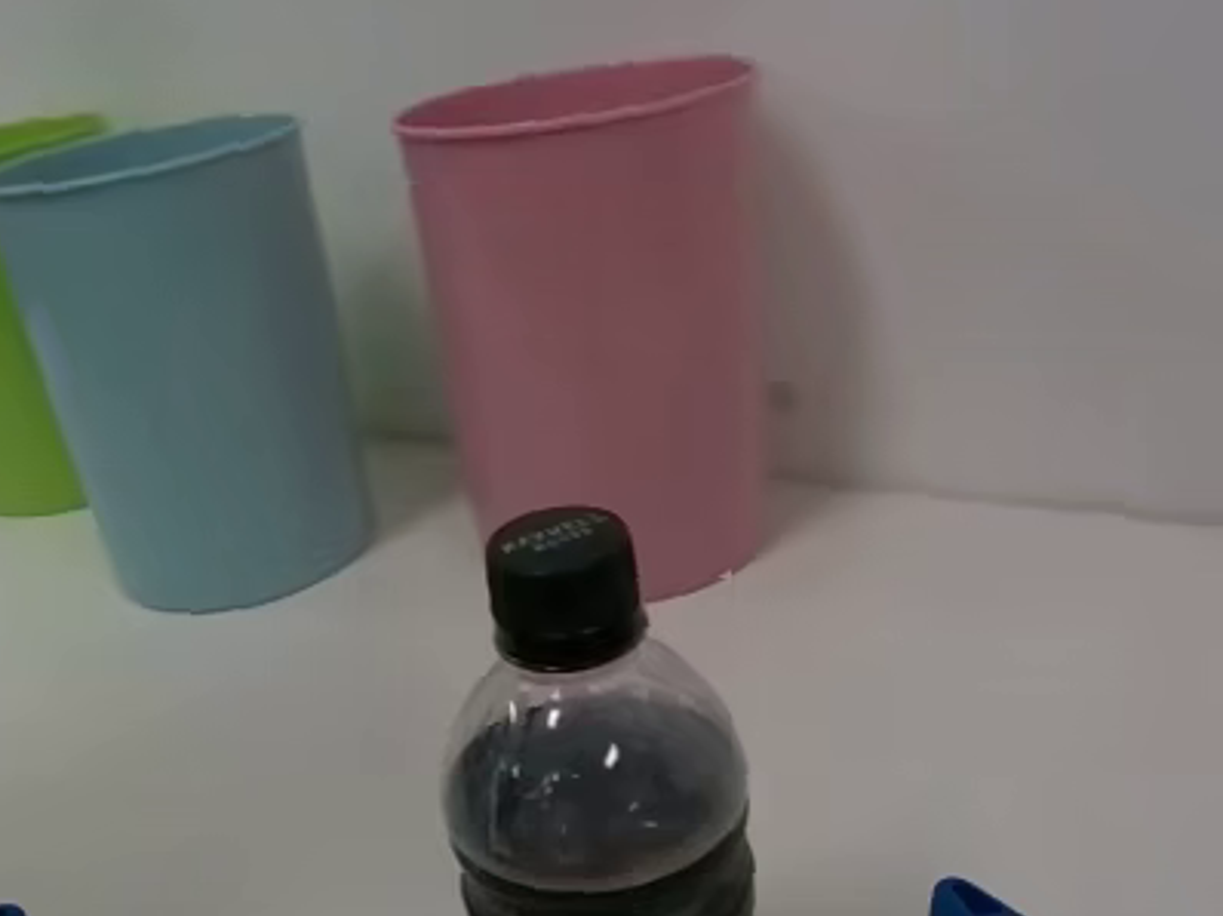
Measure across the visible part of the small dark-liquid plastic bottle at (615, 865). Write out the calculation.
True size: about 6.5 cm
Edge pixels: (458, 878), (752, 854)
Size in the image = sqrt((752 - 458)^2 + (878 - 854)^2) = 295 px
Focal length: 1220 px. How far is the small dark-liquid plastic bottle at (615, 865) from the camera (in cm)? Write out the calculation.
Depth = focal length * true size / size in the image = 1220 * 6.5 / 295 = 26.9 cm
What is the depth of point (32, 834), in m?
0.481
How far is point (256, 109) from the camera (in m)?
0.733
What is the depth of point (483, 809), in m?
0.253
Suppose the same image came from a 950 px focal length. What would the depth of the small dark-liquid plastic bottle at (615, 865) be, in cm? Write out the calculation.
Depth = focal length * true size / size in the image = 950 * 6.5 / 295 = 20.9 cm
